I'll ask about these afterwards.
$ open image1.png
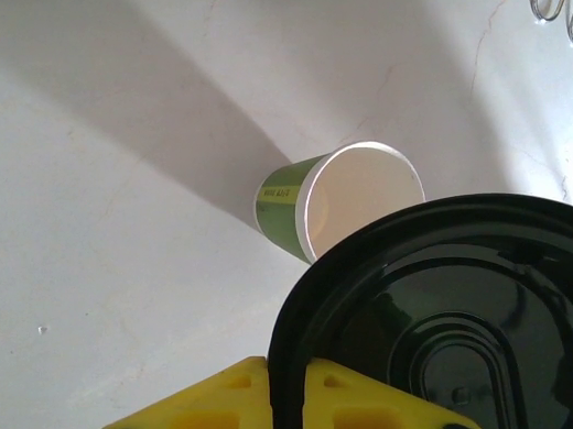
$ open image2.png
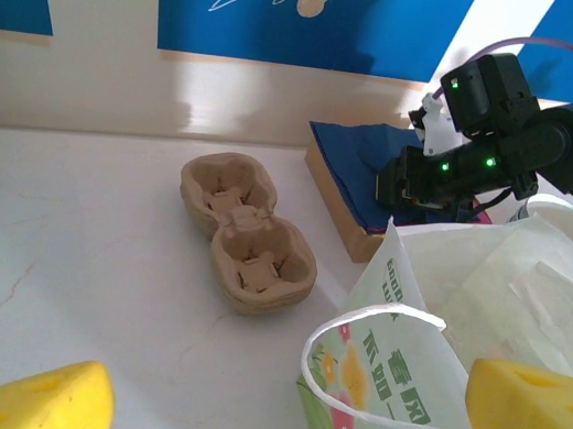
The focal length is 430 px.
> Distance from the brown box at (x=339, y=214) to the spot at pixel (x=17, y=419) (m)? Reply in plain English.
My estimate is 0.540 m.
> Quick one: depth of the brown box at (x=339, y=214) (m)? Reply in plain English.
I'd estimate 0.593 m.
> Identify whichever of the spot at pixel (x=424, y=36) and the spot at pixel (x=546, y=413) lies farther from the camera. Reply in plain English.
The spot at pixel (x=424, y=36) sits farther back.
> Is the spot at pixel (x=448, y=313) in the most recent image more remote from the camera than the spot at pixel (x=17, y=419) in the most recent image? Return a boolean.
true
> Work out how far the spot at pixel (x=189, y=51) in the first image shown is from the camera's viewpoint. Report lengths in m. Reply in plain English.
I'd say 0.311 m.
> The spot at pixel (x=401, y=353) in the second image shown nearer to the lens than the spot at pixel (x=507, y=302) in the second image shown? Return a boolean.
true
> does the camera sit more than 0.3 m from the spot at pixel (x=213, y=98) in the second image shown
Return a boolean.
true
